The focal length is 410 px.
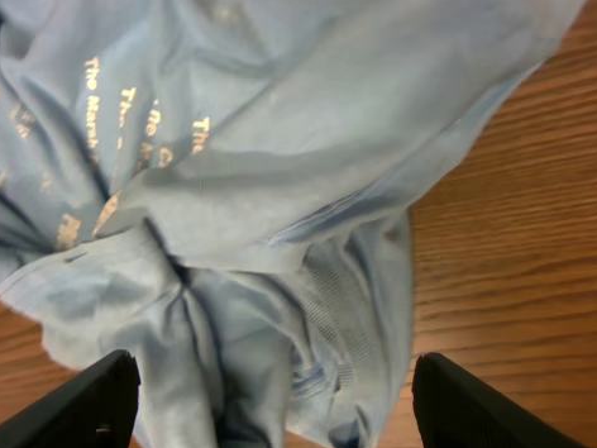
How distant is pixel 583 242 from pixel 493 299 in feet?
0.15

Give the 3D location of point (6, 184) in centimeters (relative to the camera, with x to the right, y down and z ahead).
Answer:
(-19.2, -2.6, 25.8)

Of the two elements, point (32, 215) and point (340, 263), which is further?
point (32, 215)

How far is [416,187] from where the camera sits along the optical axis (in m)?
0.20

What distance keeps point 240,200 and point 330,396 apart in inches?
4.93

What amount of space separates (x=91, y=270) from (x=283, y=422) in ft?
0.41

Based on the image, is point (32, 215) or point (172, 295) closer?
point (172, 295)

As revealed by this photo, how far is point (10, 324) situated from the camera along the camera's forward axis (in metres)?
0.29

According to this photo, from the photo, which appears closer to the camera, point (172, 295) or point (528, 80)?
point (528, 80)

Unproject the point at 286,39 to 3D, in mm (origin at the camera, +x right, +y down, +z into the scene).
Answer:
(-6, -91, 202)

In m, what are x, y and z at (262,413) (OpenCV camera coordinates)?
(-0.019, 0.098, 0.211)

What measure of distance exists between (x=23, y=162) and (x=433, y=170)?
246 millimetres

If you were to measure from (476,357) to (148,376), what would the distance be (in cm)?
16.7

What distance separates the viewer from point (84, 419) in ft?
0.22

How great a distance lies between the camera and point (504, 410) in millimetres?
67

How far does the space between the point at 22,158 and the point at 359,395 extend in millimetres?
252

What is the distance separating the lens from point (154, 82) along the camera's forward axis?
219 mm

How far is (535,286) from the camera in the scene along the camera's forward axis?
0.21 m

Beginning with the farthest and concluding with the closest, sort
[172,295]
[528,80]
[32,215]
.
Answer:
1. [32,215]
2. [172,295]
3. [528,80]

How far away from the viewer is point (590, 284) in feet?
0.66

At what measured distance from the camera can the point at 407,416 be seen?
0.24 meters

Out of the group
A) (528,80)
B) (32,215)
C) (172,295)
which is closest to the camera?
(528,80)

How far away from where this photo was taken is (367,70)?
0.622 ft
